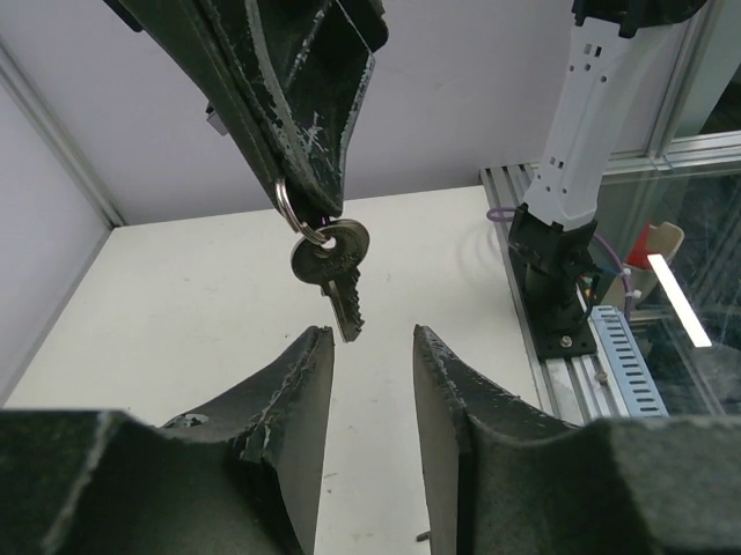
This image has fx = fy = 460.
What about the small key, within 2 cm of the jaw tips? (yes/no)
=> no
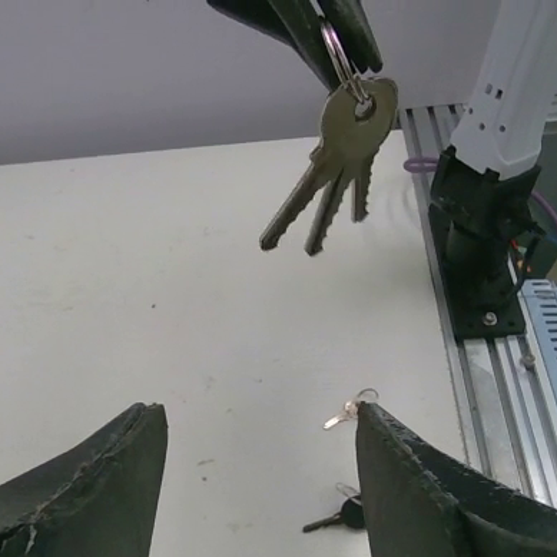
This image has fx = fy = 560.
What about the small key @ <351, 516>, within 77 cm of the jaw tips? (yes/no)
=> yes
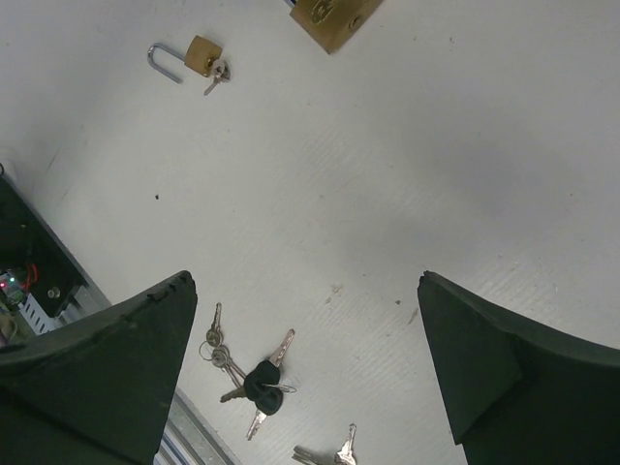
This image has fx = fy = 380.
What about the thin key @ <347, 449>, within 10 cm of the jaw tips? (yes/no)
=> no
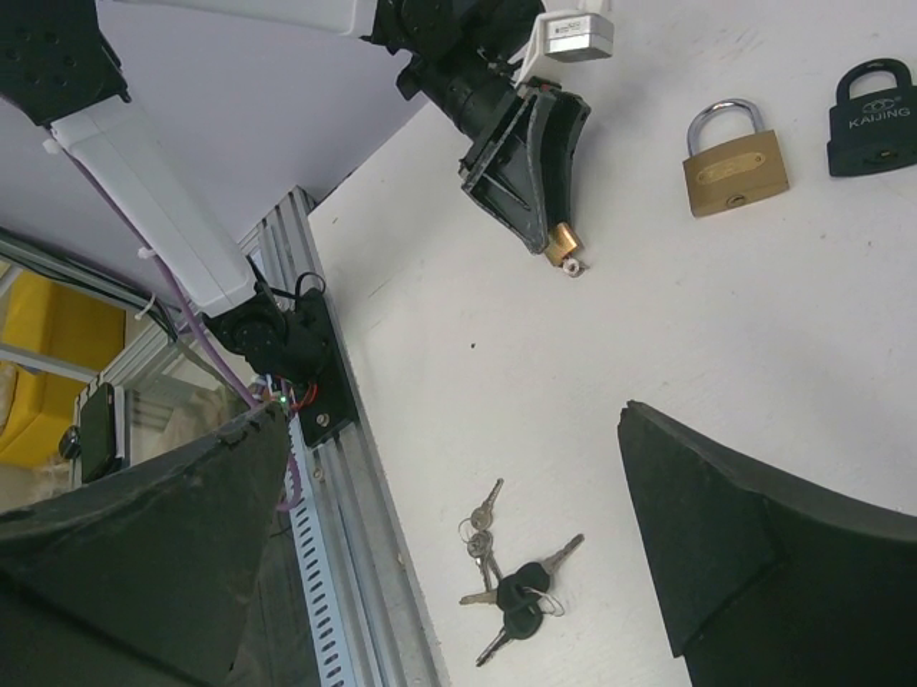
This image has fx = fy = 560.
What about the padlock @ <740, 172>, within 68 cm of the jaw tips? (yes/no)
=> yes
